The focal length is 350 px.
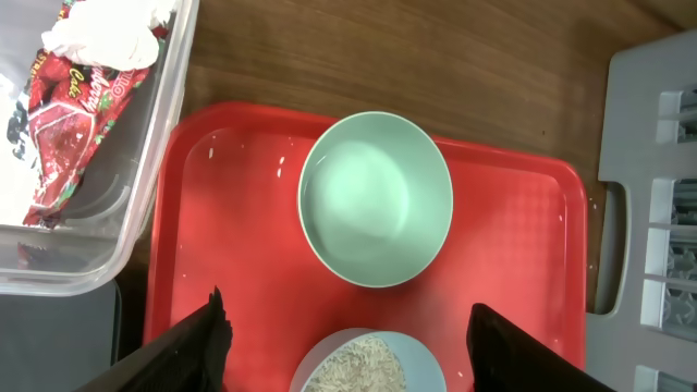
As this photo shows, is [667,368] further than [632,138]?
No

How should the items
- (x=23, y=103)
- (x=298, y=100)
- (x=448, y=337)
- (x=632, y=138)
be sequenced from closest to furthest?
(x=23, y=103) → (x=298, y=100) → (x=448, y=337) → (x=632, y=138)

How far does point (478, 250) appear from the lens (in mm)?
334

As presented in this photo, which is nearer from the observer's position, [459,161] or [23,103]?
[23,103]

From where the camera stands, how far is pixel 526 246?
0.359 meters

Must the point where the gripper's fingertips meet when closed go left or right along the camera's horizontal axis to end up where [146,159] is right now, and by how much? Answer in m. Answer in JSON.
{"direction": "left", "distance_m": 0.077}

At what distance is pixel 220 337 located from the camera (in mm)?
91

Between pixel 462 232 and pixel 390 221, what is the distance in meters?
0.078

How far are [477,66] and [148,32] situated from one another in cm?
28.4

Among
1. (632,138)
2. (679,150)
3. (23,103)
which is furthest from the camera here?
(632,138)

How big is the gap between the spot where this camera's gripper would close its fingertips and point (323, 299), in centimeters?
18.3

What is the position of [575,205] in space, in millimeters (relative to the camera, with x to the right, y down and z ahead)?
(245, 8, 379)

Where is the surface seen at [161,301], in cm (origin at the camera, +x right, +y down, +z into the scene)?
(-11.8, 6.5, 22.2)

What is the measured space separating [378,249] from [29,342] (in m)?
0.229

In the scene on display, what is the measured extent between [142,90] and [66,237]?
0.101 meters

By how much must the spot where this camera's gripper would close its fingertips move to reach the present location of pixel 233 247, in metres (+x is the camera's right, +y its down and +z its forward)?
(-0.080, 0.001, 0.152)

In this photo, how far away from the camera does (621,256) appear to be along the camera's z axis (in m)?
0.383

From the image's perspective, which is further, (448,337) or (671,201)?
(671,201)

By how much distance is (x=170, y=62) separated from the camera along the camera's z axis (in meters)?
0.139

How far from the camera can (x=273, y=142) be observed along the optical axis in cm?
26.0

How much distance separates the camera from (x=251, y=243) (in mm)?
252

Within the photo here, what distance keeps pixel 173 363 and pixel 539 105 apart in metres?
0.414

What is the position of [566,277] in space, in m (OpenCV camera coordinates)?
(0.236, 0.086, 0.379)

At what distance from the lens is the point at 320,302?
271mm

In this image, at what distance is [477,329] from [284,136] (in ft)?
0.684

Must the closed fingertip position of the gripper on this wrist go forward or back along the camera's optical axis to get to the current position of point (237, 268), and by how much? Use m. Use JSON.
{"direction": "forward", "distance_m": 0.153}

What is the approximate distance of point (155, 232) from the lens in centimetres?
21.7
